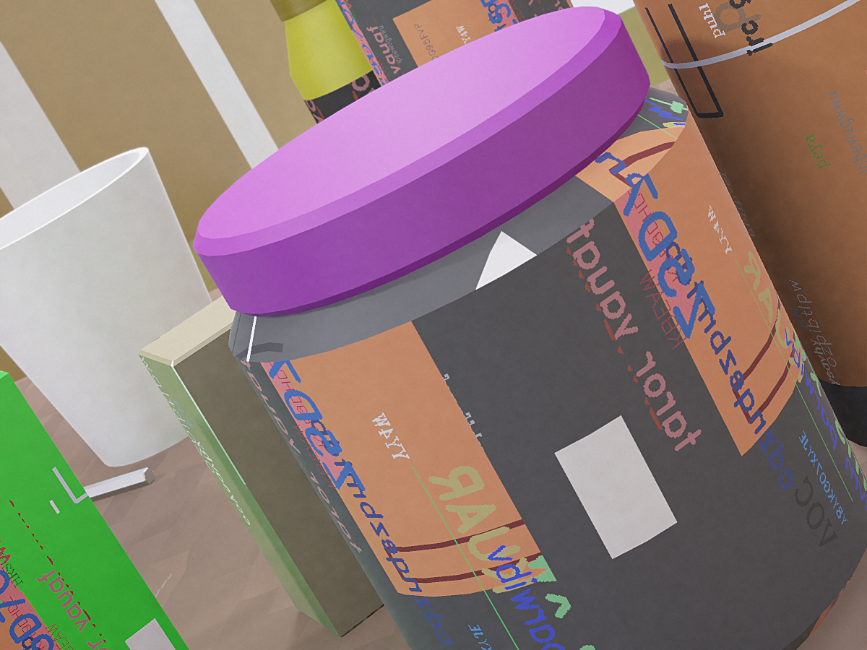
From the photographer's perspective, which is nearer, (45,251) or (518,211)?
(518,211)

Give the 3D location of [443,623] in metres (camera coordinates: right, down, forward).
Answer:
(0.002, 0.049, 0.269)

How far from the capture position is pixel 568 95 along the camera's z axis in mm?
243

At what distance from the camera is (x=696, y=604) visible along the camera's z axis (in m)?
0.256

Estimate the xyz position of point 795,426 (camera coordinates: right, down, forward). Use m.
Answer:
(0.059, 0.017, 0.266)

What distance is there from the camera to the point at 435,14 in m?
0.544

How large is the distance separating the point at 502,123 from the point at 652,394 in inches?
1.87

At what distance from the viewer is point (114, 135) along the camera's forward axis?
4.947m

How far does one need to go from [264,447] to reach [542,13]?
10.18 inches

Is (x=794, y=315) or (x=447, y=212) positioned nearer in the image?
(x=447, y=212)

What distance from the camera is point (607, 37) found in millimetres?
254

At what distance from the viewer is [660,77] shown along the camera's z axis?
3.985m

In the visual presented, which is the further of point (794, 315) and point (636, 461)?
point (794, 315)

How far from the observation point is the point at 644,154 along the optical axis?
250 millimetres

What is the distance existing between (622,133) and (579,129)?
0.012 metres

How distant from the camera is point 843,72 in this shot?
0.280m

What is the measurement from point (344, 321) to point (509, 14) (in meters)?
0.321

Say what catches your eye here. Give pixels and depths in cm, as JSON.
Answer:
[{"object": "jar", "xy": [540, 358], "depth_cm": 24.2}]
